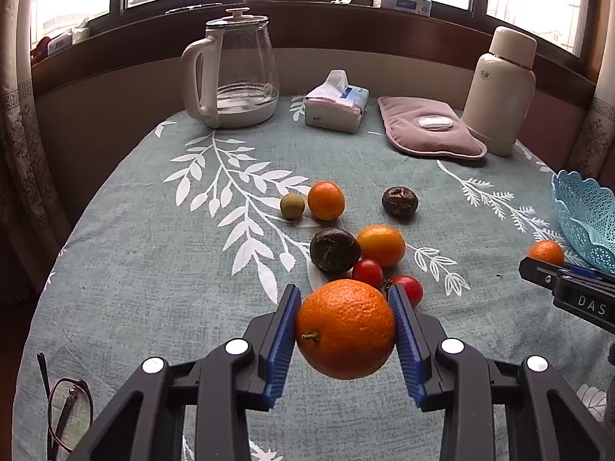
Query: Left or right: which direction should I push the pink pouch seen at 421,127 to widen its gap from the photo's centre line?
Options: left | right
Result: right
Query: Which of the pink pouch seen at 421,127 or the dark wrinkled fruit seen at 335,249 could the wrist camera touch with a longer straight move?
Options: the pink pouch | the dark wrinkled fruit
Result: the pink pouch
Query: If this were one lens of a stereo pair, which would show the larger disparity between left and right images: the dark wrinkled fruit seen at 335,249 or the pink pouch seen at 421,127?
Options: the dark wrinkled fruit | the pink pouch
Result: the dark wrinkled fruit
